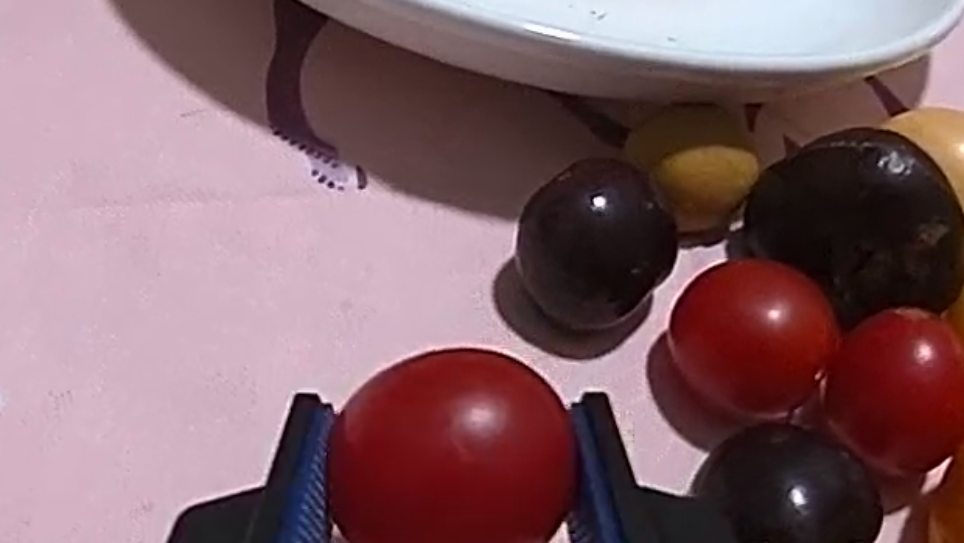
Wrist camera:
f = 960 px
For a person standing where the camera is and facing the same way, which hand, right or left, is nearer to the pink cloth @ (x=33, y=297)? Left.
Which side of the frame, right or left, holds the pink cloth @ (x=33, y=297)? Left.
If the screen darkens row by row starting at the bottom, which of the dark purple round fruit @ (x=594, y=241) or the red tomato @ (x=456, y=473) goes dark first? The red tomato.
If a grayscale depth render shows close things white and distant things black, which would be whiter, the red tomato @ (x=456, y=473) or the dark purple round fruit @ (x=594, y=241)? The red tomato.
